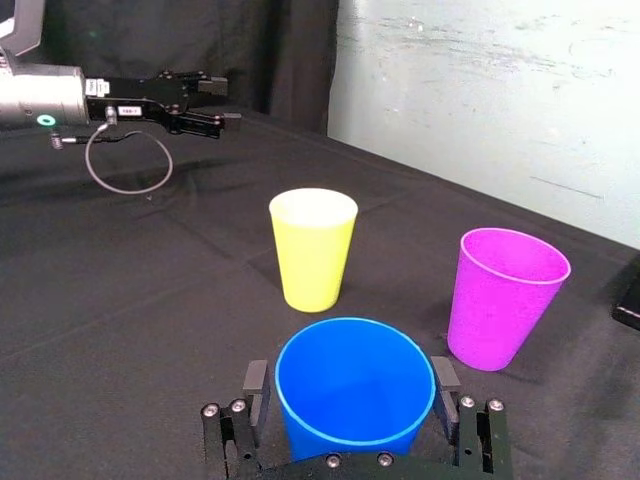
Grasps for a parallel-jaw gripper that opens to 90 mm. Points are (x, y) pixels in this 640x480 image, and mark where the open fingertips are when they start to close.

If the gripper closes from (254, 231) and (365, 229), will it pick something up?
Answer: Yes

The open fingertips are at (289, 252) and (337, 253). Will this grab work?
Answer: No

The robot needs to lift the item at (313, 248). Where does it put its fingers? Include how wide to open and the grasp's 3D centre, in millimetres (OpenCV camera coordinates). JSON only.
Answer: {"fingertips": [[256, 239], [367, 242]], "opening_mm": 84, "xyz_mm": [-9, -4, 300]}

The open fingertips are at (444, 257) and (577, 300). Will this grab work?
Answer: Yes

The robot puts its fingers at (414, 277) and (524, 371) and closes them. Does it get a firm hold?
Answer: No

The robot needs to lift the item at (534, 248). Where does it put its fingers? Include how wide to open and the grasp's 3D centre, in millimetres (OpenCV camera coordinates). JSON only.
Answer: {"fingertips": [[437, 269], [572, 314]], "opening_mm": 85, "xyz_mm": [115, 29, 255]}

